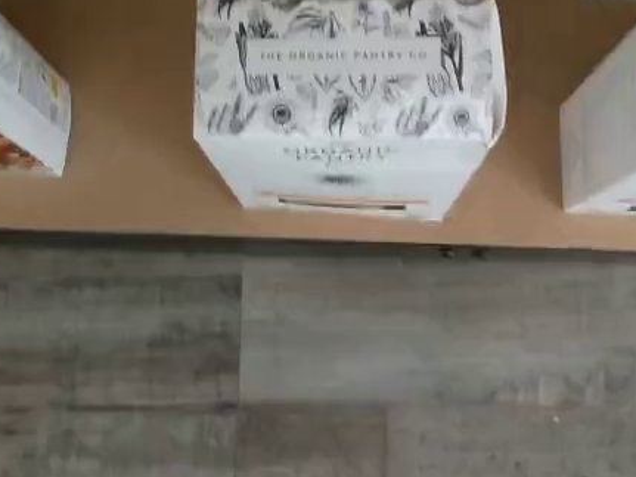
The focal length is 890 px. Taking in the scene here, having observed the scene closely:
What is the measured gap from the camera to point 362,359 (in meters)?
0.588

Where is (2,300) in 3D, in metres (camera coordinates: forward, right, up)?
(0.602, -0.212, -0.041)

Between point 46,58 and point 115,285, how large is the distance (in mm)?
155

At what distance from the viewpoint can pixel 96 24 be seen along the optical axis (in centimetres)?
54.8

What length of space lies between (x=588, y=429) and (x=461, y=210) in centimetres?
17.1

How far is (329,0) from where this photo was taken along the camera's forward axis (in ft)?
1.153

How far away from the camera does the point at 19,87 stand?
0.452 meters

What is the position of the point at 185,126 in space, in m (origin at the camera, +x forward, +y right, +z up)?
(0.538, -0.081, 0.068)

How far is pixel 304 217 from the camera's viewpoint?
525 millimetres

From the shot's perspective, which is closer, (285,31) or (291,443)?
(285,31)

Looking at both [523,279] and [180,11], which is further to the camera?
[523,279]

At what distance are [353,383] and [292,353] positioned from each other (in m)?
0.044

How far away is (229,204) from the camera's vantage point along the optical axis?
1.742 ft

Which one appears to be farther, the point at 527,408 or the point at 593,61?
the point at 527,408

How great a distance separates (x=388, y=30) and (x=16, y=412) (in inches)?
15.14

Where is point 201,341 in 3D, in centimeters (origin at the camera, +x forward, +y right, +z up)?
(59.3, -7.7, -6.8)

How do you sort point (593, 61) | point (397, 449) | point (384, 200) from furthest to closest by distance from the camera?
1. point (397, 449)
2. point (593, 61)
3. point (384, 200)

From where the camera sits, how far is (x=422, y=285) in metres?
0.594

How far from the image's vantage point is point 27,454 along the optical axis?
58.6cm

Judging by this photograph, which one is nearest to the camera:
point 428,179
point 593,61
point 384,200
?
point 428,179

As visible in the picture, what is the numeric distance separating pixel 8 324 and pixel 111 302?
2.74 inches

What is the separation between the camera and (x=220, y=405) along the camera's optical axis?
1.924 feet

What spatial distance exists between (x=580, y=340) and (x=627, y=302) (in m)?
0.041
